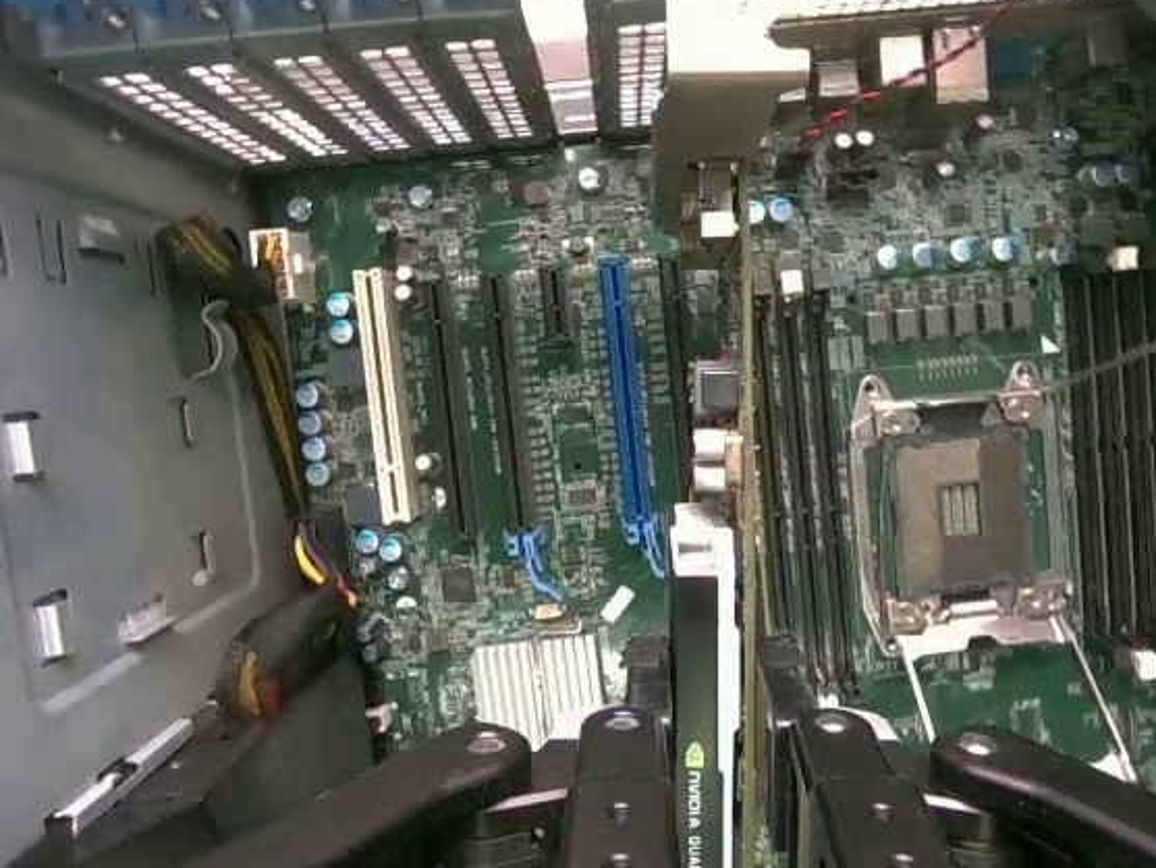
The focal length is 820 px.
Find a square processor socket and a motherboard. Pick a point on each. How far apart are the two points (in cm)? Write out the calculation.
Square processor socket: pixel (957, 491), depth ≈ 29.5 cm
Motherboard: pixel (524, 372), depth ≈ 28.7 cm
Gap in the image plane ≈ 16.1 cm
Depth gap = 29.5 − 28.7 = 0.8 cm
Straight-line distance = √(gap in the image plane² + depth gap²) = √(16.1² + 0.8²) = 16.1 cm
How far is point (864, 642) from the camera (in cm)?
29.7
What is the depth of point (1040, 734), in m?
0.303
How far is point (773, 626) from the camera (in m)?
0.293
